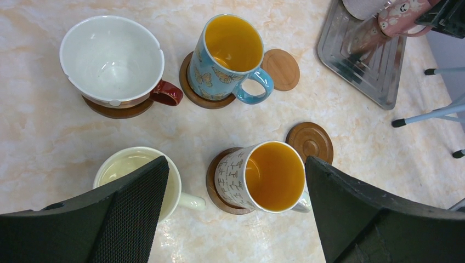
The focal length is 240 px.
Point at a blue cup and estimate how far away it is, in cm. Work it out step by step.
Position in the image: (230, 53)
Edges: (192, 55), (261, 60)
Size in the image = sqrt((261 - 192)^2 + (60 - 55)^2) = 69 px
Physical size ≈ 9.5 cm
Distance from the camera = focal length * physical size / size in the image = 240 * 9.5 / 69 = 33.0 cm
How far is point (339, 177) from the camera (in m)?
0.104
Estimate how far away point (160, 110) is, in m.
0.374
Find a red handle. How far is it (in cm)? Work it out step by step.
Position in the image: (166, 94)
Edges: (154, 88), (180, 101)
Size in the image = sqrt((180 - 154)^2 + (101 - 88)^2) = 29 px
Physical size ≈ 3.7 cm
Distance from the camera = focal length * physical size / size in the image = 240 * 3.7 / 29 = 30.6 cm
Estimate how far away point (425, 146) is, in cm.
62.0
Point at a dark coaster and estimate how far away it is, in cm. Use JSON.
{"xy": [230, 208], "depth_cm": 37.6}
